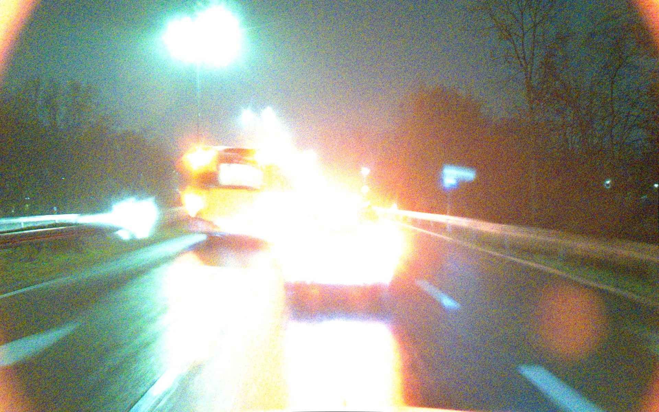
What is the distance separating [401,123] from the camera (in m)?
42.2

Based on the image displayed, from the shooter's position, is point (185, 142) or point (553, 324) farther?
point (185, 142)

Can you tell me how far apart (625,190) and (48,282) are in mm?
20712

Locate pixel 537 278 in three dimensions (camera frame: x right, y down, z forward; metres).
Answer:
(4.19, 1.50, 11.44)

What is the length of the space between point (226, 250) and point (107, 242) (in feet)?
11.6

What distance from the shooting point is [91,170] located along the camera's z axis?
49.3 metres

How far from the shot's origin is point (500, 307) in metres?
8.47

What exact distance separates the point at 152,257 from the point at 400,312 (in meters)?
8.70

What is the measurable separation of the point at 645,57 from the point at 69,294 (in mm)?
11780

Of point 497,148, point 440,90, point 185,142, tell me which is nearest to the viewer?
point 185,142

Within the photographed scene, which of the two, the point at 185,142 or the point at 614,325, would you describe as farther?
the point at 185,142

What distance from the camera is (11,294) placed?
8636mm

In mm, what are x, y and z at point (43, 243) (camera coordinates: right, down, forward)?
(-6566, 889, 12488)

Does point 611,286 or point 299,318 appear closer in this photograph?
point 299,318

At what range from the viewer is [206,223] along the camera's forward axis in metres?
17.8

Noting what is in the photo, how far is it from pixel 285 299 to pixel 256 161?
9767 millimetres

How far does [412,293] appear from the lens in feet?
31.3

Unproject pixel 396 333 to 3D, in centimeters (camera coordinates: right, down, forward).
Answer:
(74, 150, 670)

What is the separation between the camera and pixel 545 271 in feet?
41.5

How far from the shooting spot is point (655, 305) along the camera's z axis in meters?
8.55

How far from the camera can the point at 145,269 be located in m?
12.1

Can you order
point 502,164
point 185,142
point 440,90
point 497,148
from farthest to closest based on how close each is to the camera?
point 440,90
point 497,148
point 185,142
point 502,164

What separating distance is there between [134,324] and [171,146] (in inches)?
968
